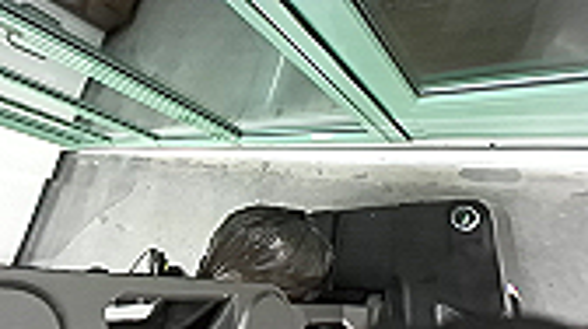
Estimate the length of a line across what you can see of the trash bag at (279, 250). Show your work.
Real size ≈ 24.8 cm
Edge pixels: (213, 236), (329, 262)
Size in pixels = √((329 − 213)² + (262 − 236)²) = 119 px
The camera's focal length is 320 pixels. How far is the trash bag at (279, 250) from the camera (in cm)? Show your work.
Distance from the camera = focal length × real size ÷ size in pixels = 320 × 24.8 ÷ 119 = 66.7 cm
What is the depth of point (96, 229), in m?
2.53
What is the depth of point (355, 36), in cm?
66.4
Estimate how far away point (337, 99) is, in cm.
91.2
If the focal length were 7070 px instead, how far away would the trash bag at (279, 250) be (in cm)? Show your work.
Distance from the camera = focal length × real size ÷ size in pixels = 7070 × 24.8 ÷ 119 = 1473.4 cm
